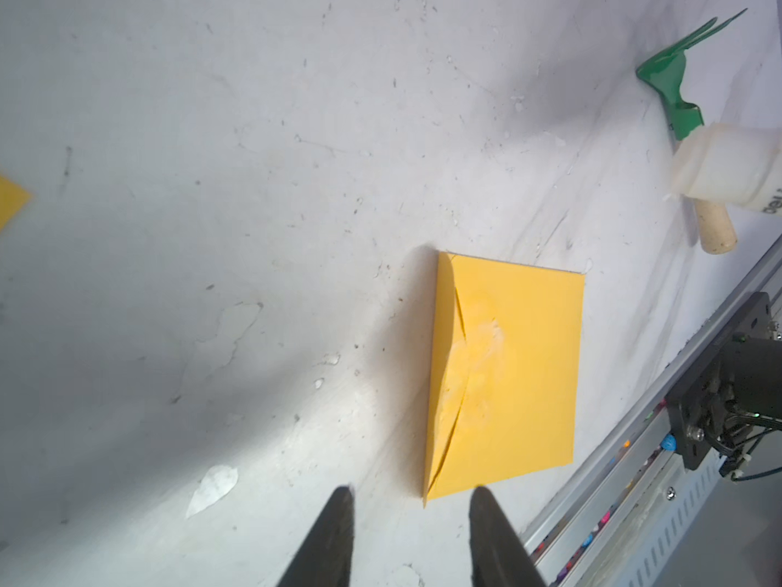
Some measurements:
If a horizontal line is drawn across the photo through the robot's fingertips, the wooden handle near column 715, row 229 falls above it.
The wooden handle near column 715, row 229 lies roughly 313 mm from the fingertips.
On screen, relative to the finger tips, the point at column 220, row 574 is lower.
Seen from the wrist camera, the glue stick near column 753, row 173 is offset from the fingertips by 111 mm right.
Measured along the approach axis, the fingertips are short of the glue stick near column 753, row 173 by 64 mm.
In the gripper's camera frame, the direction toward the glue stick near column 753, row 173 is up.
